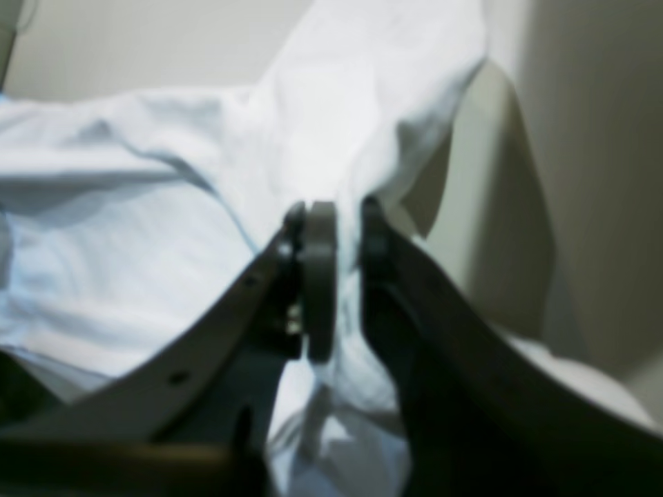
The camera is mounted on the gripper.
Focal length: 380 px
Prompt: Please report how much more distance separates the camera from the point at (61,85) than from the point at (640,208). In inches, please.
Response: Around 13.7 inches

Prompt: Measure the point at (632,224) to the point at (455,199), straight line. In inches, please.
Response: Around 3.3 inches

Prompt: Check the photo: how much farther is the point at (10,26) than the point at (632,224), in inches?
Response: Around 17.4 inches

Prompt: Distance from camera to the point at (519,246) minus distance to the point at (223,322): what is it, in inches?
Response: Around 5.0 inches

